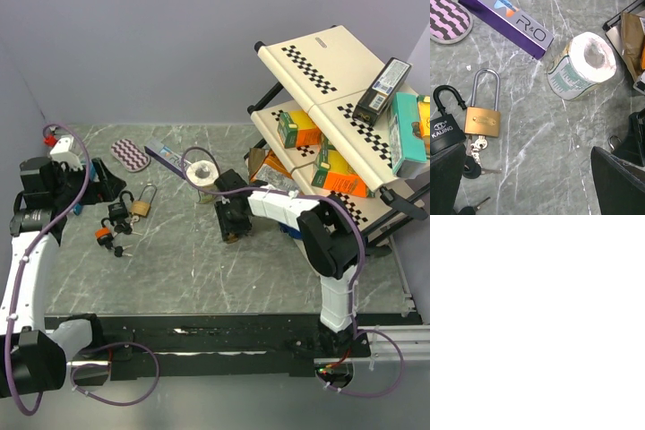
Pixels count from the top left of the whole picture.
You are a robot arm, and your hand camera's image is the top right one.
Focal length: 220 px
Could you tell me how far to the left or right the striped sponge near [430, 12] is from the fingers? Roughly is fine.
Answer:
Left 18 centimetres.
Which one's closer to the fingers, the black padlock near [441, 133] or the purple box near [506, 21]?
Answer:
The black padlock.
The distance from the gripper fingertips to the long-shackle brass padlock near [483, 121] is what? Roughly is fine.
Answer:
24 centimetres.
Robot, how far are your fingertips from the paper roll near [582, 66]? Roughly is fine.
Answer:
27 centimetres.
By how much should the gripper move forward to bring its tips level with the striped sponge near [430, 12]? Roughly is fine.
Answer:
30 centimetres.
